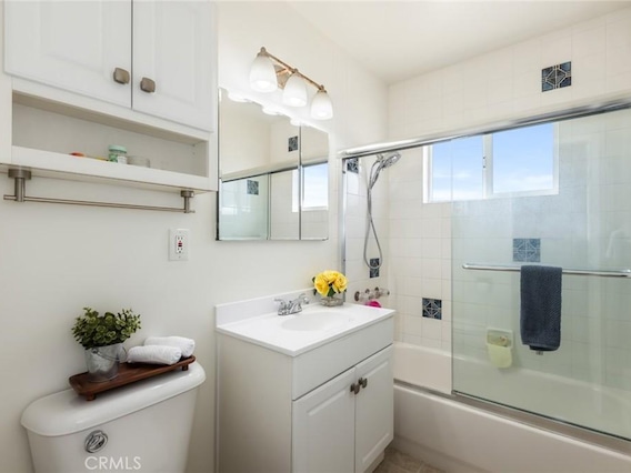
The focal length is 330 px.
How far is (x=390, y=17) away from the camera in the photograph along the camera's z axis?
1.92 meters

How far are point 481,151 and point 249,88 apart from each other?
140 centimetres

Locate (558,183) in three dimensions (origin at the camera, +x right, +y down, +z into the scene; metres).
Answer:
(1.26, -0.27, 1.62)

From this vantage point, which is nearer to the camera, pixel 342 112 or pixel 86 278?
pixel 86 278

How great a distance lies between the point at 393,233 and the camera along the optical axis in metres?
2.75

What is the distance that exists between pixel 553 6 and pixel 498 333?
1899mm

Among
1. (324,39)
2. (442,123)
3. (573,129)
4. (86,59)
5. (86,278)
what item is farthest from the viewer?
(442,123)

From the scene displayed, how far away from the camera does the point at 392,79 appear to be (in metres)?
2.70

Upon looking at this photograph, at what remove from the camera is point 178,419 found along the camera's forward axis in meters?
1.10

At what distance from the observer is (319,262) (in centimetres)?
205

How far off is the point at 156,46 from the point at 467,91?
2.17 metres

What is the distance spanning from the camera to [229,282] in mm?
1517

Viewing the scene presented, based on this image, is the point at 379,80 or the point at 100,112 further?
the point at 379,80

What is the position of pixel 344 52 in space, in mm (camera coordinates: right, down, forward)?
(213, -1294, 2283)

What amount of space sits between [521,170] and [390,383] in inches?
53.5

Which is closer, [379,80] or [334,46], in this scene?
[334,46]

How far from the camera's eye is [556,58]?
6.71 feet

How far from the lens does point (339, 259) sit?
2201 mm

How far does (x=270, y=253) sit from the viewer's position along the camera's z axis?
172 cm

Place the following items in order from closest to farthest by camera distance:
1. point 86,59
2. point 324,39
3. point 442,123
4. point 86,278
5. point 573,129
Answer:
point 86,59 → point 86,278 → point 573,129 → point 324,39 → point 442,123

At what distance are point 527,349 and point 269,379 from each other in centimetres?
137

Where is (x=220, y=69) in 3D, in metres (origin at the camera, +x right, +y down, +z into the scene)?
(-0.43, -0.77, 1.51)

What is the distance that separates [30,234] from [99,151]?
1.07 feet
